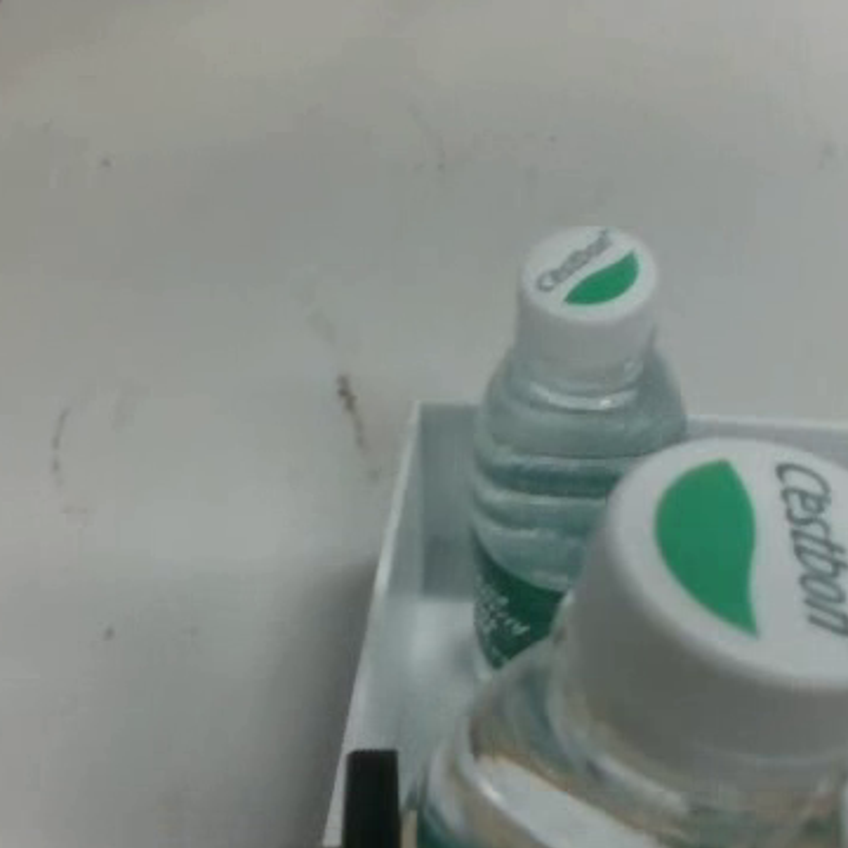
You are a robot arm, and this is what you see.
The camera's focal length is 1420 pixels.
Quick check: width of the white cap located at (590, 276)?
About 2.9cm.
